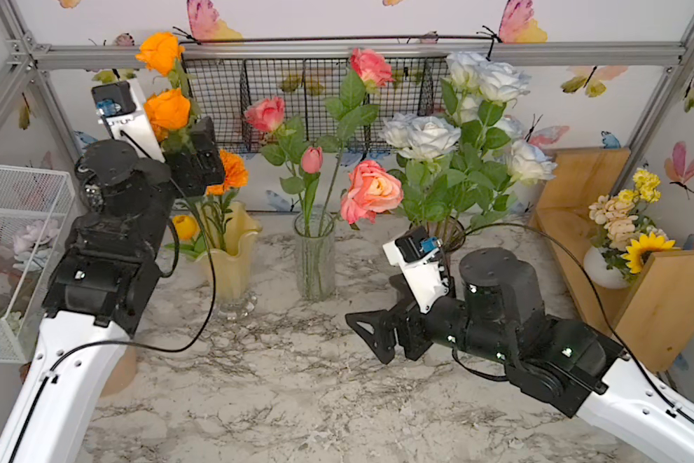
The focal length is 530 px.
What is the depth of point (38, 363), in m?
0.440
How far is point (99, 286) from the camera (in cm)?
47.2
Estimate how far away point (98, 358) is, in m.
0.447
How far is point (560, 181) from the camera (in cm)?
108.3
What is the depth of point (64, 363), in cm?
44.0
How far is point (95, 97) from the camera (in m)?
0.522
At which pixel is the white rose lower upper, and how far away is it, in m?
(397, 129), 0.813 m
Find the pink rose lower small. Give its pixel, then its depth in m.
(311, 160), 0.873 m
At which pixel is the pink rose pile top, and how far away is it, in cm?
(372, 190), 66.6 cm
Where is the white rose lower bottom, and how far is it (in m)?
(433, 187), 0.838 m
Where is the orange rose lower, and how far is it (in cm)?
(161, 53), 82.8 cm
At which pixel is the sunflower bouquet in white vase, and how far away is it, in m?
(616, 223), 0.885 m
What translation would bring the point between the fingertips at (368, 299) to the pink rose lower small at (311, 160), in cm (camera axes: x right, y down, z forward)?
-8.0, -21.8, 18.0
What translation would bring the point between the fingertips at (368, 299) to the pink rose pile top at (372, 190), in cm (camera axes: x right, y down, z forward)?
0.2, -14.0, -2.8
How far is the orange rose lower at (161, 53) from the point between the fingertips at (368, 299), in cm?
50.8
